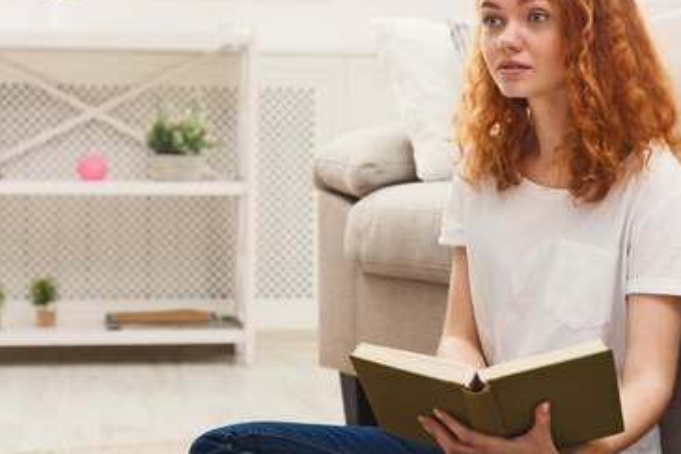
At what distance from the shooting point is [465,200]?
75.8 inches

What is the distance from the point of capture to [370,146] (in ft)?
9.23

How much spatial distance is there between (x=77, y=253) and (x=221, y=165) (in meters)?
0.47

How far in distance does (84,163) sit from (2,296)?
0.41 metres

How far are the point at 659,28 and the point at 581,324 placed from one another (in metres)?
1.24

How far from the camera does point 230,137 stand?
4.18 m

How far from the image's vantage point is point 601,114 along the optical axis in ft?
5.75

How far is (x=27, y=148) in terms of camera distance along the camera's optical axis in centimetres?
403

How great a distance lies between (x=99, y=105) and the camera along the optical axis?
161 inches

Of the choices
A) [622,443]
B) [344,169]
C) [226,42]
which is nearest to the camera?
[622,443]

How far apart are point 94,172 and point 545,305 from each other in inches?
89.7

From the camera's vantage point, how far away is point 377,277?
8.82ft

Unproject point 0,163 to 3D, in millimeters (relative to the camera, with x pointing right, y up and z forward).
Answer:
(-920, 172, 4026)

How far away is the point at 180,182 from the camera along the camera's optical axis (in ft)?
12.6

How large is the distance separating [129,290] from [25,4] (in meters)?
0.84

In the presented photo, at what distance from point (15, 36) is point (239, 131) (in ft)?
2.22

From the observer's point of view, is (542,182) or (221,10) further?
(221,10)

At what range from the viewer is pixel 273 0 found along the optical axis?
166 inches

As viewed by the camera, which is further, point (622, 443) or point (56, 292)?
point (56, 292)

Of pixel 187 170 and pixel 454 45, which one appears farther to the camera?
pixel 187 170

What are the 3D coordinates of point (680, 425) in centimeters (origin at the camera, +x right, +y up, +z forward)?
(44, -26, 194)

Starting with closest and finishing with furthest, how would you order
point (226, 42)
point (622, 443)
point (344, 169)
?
point (622, 443), point (344, 169), point (226, 42)

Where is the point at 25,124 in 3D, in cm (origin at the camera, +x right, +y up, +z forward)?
(-87, 28, 408)
